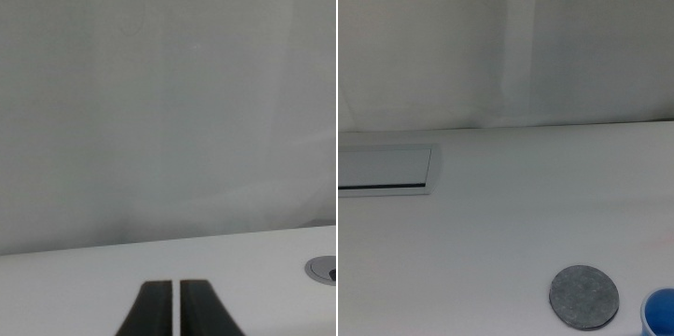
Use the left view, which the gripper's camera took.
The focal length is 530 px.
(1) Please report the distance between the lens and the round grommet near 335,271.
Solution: Depth: 54.1 cm.
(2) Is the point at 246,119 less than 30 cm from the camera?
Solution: no
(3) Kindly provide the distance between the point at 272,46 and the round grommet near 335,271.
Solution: Roughly 25.5 cm in a straight line.
